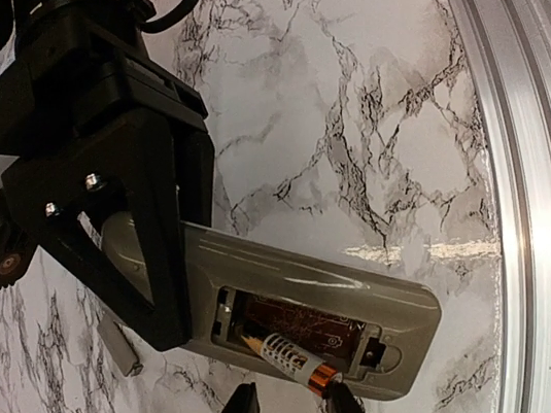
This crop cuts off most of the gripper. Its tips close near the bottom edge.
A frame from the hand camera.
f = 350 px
[request] tcp to the gold-tipped battery along the approach axis, how far
Give it in cm.
[reply] 1.0 cm
[request] To aim at the gold-tipped battery, where should the TCP go, across and up or down? Give it in cm.
[reply] right: 0.5 cm, then up: 0.1 cm
